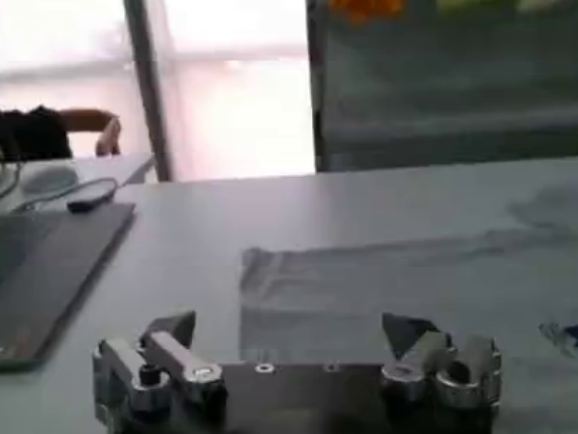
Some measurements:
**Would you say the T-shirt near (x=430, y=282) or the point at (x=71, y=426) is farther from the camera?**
I think the T-shirt near (x=430, y=282).

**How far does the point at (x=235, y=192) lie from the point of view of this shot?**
It's about 755 mm away.

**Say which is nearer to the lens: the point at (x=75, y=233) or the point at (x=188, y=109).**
Looks like the point at (x=75, y=233).

